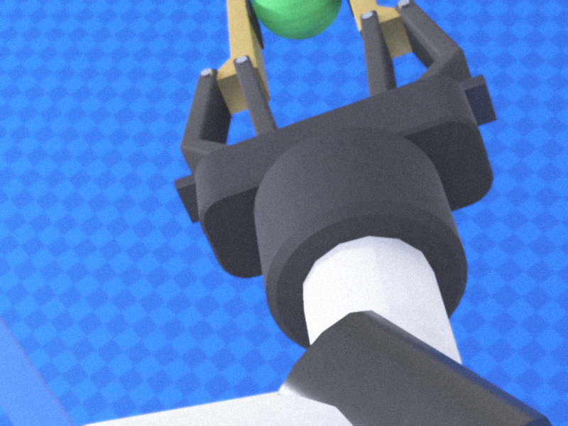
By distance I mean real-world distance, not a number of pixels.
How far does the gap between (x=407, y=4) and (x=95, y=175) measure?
142.4 centimetres

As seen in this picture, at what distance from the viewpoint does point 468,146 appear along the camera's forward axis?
48.4cm

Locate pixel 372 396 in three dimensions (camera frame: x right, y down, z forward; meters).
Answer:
(0.023, 0.049, 0.378)

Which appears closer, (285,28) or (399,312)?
(399,312)

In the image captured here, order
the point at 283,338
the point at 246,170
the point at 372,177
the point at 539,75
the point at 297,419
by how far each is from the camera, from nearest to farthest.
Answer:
the point at 297,419
the point at 372,177
the point at 246,170
the point at 283,338
the point at 539,75

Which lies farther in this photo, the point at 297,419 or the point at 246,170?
the point at 246,170

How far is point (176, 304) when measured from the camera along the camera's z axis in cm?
180.1

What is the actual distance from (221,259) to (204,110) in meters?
0.074

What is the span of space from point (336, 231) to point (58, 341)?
1.407 metres

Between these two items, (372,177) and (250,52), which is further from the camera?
(250,52)

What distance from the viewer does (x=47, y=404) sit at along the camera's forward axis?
0.619 metres

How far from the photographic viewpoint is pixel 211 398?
67.51 inches

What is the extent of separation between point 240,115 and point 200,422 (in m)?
1.595

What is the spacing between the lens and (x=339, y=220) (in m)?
0.436

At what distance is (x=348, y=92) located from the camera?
76.59 inches

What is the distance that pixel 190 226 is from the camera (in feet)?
6.127

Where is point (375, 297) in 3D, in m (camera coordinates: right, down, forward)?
(0.027, 0.025, 0.418)

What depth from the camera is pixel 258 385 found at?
1.713 m

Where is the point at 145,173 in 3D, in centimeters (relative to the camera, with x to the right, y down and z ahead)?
(-18.7, -5.3, 193.2)

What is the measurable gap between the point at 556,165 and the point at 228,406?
1.480 meters

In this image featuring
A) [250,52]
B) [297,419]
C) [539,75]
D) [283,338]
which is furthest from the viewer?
[539,75]

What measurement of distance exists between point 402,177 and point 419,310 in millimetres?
53

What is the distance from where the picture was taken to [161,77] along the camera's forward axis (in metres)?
2.026
